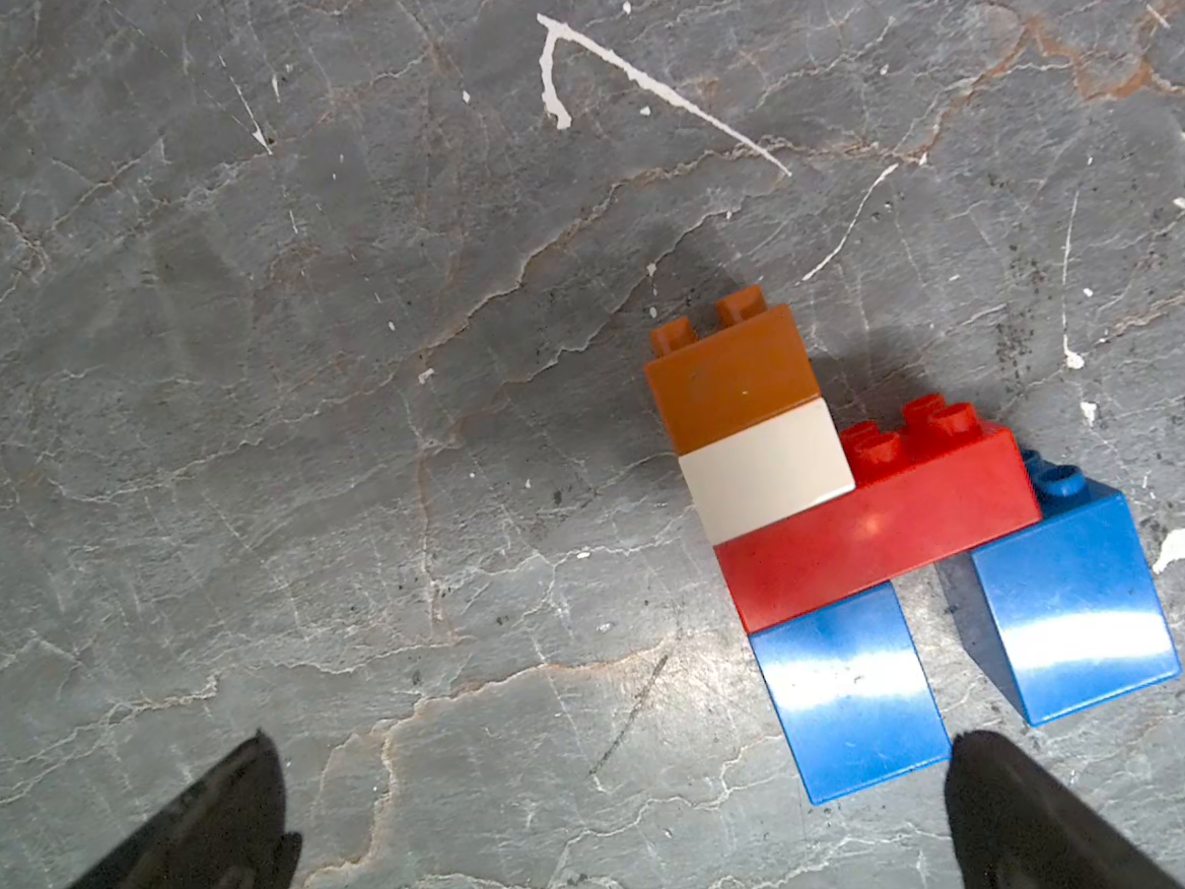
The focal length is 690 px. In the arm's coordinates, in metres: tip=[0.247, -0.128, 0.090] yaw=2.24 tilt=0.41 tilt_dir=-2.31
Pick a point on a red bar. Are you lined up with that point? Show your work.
Red bar: at (878, 536)
Going straight down, the gripper lands at: (646, 595)
Gap right in the image ≈ 0.048 m
Gap up in the image ≈ 0.022 m
Image right, in the arm's axes = (cos(yaw), sin(yaw)) = (cos(2.24), sin(2.24)) = (-0.620, 0.784)
Image up, in the arm's axes = (-sin(yaw), cos(yaw)) = (-0.784, -0.620)
Move = gap right * image right + gap up * image up = 0.048 * (-0.620, 0.784) + 0.022 * (-0.784, -0.620) = (-0.047, 0.024) m
New position = tip + move = (0.247, -0.128) + (-0.047, 0.024) = (0.200, -0.104) m
Length of the move = sqrt((-0.047)^2 + 0.024^2) = 0.053 m
Lined up (within 0.02 m)? 0.053 >= 0.02, so no
